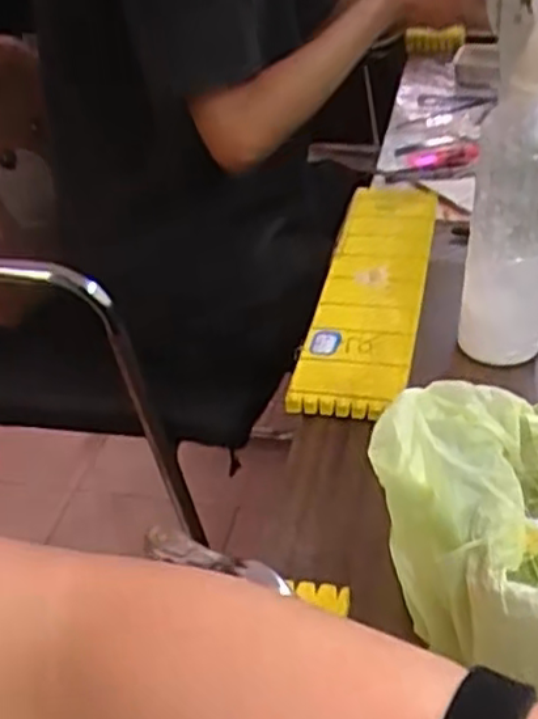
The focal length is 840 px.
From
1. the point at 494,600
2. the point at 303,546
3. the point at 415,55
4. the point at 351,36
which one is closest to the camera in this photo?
the point at 494,600

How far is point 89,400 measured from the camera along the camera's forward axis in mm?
1078

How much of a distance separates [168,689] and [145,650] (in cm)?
1.4

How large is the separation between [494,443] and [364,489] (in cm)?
14.9

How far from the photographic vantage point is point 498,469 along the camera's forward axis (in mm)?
394

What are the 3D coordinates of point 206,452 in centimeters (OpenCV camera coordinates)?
(-8.4, 12.5, 112.4)

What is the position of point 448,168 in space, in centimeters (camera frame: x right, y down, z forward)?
(19.5, -20.7, 92.8)

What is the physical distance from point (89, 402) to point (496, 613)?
31.74 inches

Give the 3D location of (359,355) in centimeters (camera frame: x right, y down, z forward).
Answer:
(6.8, -0.3, 63.1)

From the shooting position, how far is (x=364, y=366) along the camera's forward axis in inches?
24.49

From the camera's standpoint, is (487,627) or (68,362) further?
(68,362)

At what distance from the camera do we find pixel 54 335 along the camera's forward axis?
1.02 metres

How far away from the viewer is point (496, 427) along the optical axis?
417 mm

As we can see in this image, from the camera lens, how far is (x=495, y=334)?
62.4 cm

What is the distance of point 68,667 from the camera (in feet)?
0.83

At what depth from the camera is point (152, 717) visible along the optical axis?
0.26m

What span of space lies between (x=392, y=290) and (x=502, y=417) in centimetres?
31.0

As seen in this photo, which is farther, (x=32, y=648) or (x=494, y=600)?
(x=494, y=600)

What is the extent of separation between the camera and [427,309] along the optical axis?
752 millimetres

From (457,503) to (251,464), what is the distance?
2.483ft

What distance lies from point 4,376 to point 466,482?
0.85m

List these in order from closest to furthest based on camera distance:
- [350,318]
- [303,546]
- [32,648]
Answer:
[32,648]
[303,546]
[350,318]
